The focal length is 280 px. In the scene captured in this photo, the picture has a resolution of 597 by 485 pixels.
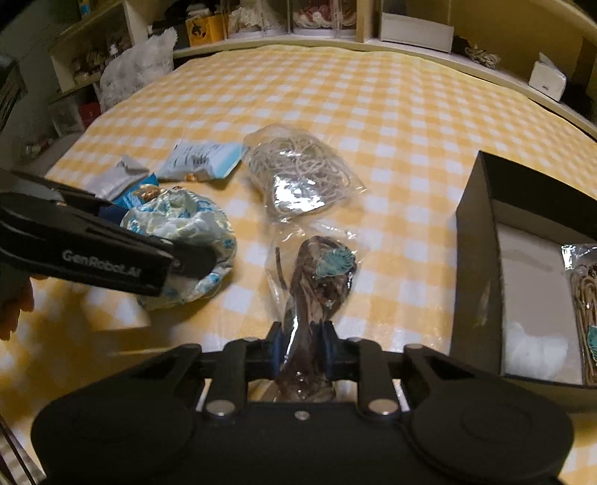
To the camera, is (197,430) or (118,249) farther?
(118,249)

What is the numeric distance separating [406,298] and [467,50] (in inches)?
27.40

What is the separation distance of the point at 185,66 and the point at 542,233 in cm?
72.0

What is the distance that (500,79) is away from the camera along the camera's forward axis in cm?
38.5

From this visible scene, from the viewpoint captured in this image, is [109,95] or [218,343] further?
[109,95]

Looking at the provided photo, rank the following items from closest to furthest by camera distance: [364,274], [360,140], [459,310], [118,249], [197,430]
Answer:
[197,430] → [118,249] → [459,310] → [364,274] → [360,140]

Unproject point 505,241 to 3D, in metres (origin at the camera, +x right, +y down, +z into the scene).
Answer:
(0.181, -0.015, 0.203)

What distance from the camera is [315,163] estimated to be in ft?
0.664

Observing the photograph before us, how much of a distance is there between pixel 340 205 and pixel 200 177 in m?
0.141

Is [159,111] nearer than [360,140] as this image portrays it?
No

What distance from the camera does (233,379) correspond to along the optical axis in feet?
0.219

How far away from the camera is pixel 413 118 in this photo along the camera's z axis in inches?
12.11

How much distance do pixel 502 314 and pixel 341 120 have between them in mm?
284

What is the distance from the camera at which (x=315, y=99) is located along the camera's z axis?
33.6 centimetres

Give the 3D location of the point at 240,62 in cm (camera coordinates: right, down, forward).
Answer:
(-12.8, -39.2, 44.3)

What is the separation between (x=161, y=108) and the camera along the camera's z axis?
35.3 centimetres

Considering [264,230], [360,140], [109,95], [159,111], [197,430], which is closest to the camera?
[197,430]

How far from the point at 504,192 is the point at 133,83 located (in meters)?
0.829

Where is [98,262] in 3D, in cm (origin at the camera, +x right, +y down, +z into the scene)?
(-7.7, 0.1, 8.3)

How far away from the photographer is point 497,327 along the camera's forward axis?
0.104 meters

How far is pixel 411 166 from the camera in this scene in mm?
259

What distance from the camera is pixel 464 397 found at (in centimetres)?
5.4

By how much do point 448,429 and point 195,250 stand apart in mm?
143
